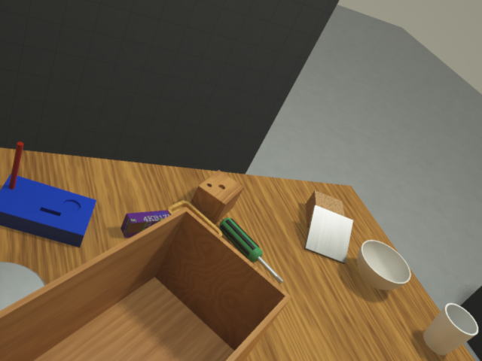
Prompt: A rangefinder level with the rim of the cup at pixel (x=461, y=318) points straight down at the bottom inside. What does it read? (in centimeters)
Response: roughly 6 cm

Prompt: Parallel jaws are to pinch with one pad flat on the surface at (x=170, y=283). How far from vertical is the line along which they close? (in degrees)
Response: roughly 90 deg

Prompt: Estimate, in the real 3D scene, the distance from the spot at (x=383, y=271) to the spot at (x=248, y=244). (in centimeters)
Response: roughly 24 cm

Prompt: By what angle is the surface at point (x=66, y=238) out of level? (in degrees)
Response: roughly 90 deg

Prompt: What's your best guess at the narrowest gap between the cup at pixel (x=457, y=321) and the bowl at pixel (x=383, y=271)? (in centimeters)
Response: roughly 6 cm

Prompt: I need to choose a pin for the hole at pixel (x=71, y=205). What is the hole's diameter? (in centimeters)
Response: roughly 2 cm

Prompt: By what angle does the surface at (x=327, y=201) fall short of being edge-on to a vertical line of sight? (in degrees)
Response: roughly 90 deg

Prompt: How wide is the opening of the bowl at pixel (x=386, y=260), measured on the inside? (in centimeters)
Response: roughly 8 cm

